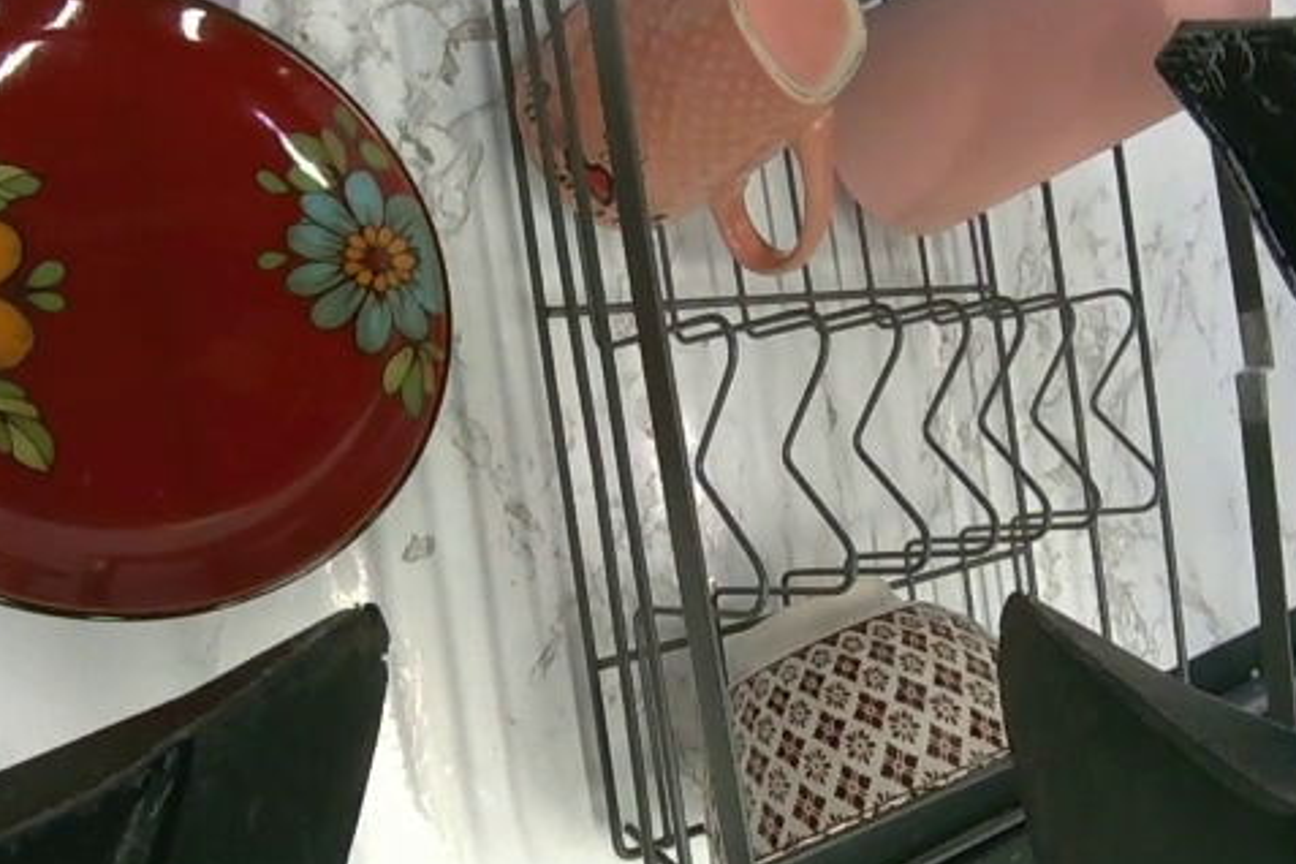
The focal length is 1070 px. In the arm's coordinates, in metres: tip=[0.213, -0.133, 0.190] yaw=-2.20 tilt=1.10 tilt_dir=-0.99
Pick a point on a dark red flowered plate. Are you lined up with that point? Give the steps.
Dark red flowered plate: at (131, 297)
Where the gripper would land if lowered vertically: (332, 616)
Offset right in the picture ≈ -0.055 m
Offset up in the picture ≈ 0.081 m
Picture right, in the arm's axes = (cos(yaw), sin(yaw)) = (cos(-2.20), sin(-2.20)) = (-0.589, -0.808)
Picture up, in the arm's axes = (-sin(yaw), cos(yaw)) = (0.808, -0.589)
Move = offset right × picture right + offset up × picture up = -0.055 × (-0.589, -0.808) + 0.081 × (0.808, -0.589) = (0.098, -0.003) m
New position = tip + move = (0.213, -0.133) + (0.098, -0.003) = (0.311, -0.136) m
Length of the move = √(0.098² + (-0.003)²) = 0.098 m
Lined up (within 0.02 m)? 0.098 ≥ 0.02, so no
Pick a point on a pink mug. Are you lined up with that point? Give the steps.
Pink mug: at (743, 25)
Where the gripper would land if lowered vertically: (332, 616)
Offset right in the picture ≈ 0.061 m
Offset up in the picture ≈ 0.139 m
Picture right, in the arm's axes = (cos(yaw), sin(yaw)) = (cos(-2.20), sin(-2.20)) = (-0.589, -0.808)
Picture up, in the arm's axes = (-sin(yaw), cos(yaw)) = (0.808, -0.589)
Move = offset right × picture right + offset up × picture up = 0.061 × (-0.589, -0.808) + 0.139 × (0.808, -0.589) = (0.076, -0.131) m
New position = tip + move = (0.213, -0.133) + (0.076, -0.131) = (0.289, -0.264) m
Length of the move = √(0.076² + (-0.131)²) = 0.151 m
Lined up (within 0.02 m)? 0.151 ≥ 0.02, so no
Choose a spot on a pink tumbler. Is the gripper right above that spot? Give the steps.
Pink tumbler: at (1006, 72)
Where the gripper would land if lowered vertically: (332, 616)
Offset right in the picture ≈ 0.172 m
Offset up in the picture ≈ 0.166 m
Picture right, in the arm's axes = (cos(yaw), sin(yaw)) = (cos(-2.20), sin(-2.20)) = (-0.589, -0.808)
Picture up, in the arm's axes = (-sin(yaw), cos(yaw)) = (0.808, -0.589)
Move = offset right × picture right + offset up × picture up = 0.172 × (-0.589, -0.808) + 0.166 × (0.808, -0.589) = (0.033, -0.237) m
New position = tip + move = (0.213, -0.133) + (0.033, -0.237) = (0.246, -0.370) m
Length of the move = √(0.033² + (-0.237)²) = 0.239 m
Lined up (within 0.02 m)? 0.239 ≥ 0.02, so no
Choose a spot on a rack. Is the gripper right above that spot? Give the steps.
Rack: at (922, 417)
Where the gripper would land if lowered vertically: (332, 616)
Offset right in the picture ≈ 0.238 m
Offset up in the picture ≈ 0.079 m
Picture right, in the arm's axes = (cos(yaw), sin(yaw)) = (cos(-2.20), sin(-2.20)) = (-0.589, -0.808)
Picture up, in the arm's axes = (-sin(yaw), cos(yaw)) = (0.808, -0.589)
Move = offset right × picture right + offset up × picture up = 0.238 × (-0.589, -0.808) + 0.079 × (0.808, -0.589) = (-0.076, -0.239) m
New position = tip + move = (0.213, -0.133) + (-0.076, -0.239) = (0.137, -0.372) m
Length of the move = √((-0.076)² + (-0.239)²) = 0.251 m
Lined up (within 0.02 m)? 0.251 ≥ 0.02, so no
